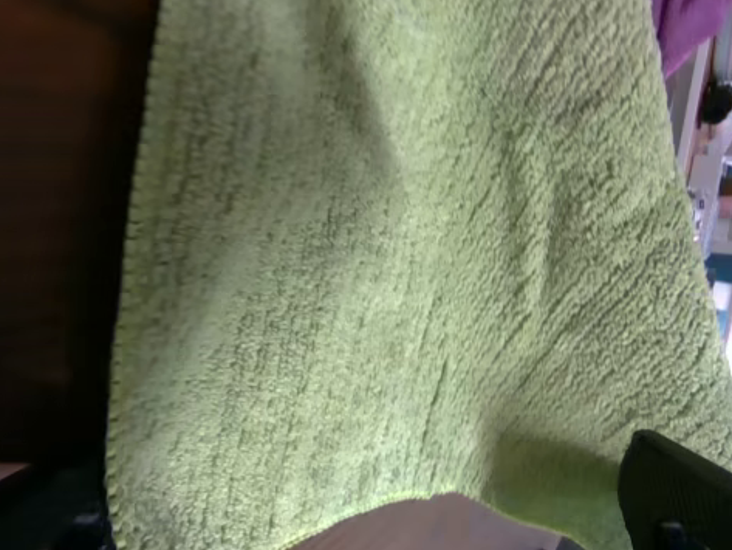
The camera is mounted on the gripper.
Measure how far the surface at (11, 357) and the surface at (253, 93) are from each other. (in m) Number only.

0.065

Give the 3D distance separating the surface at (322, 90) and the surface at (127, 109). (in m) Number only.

0.049

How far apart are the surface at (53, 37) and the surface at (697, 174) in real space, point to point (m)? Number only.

1.253

